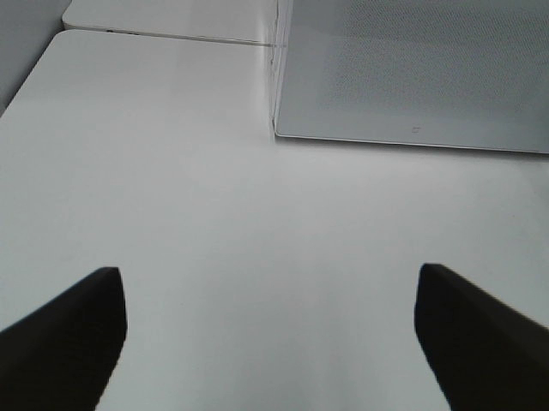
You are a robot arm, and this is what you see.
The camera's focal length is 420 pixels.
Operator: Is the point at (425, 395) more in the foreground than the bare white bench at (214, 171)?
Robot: yes
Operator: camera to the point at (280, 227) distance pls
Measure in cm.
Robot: 42.4 centimeters
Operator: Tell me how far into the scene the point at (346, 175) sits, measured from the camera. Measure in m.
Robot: 0.476 meters
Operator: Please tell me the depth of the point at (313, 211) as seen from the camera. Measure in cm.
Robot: 44.0 centimeters
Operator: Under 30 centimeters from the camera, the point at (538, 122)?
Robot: no
